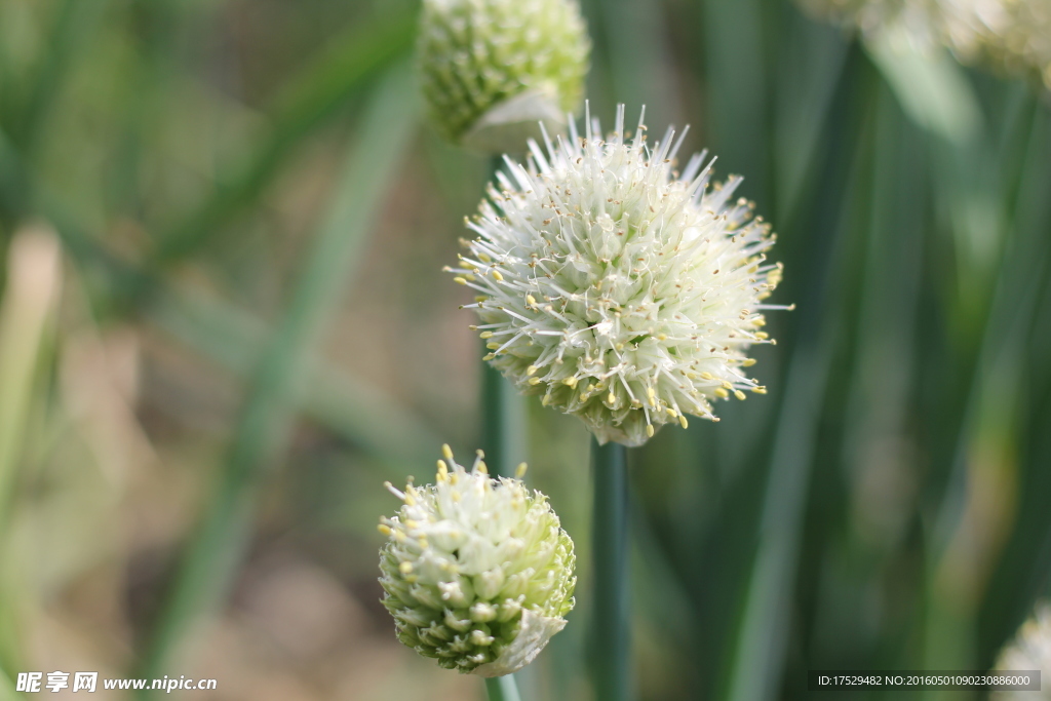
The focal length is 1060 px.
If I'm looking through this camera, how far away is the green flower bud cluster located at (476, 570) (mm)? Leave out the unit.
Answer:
151
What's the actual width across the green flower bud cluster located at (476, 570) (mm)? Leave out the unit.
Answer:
29
